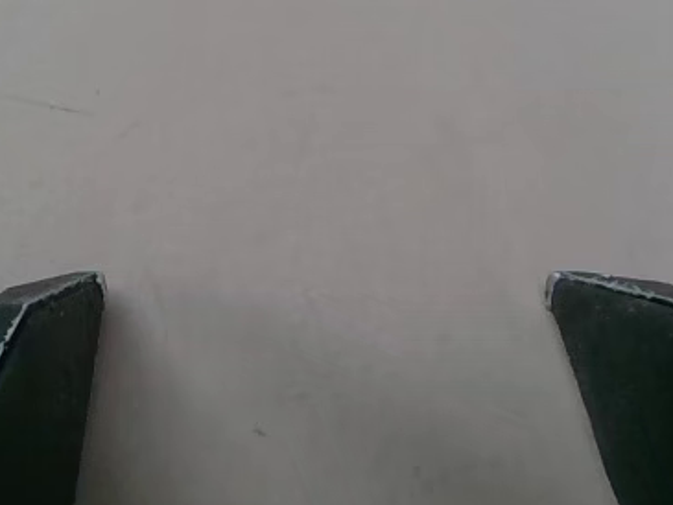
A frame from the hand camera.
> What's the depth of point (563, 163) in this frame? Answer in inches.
4.9
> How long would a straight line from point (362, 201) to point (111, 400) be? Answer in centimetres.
4.9
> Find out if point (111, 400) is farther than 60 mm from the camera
yes
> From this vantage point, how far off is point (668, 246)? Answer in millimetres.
118
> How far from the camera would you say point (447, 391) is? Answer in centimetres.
10.2
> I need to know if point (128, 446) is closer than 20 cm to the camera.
yes
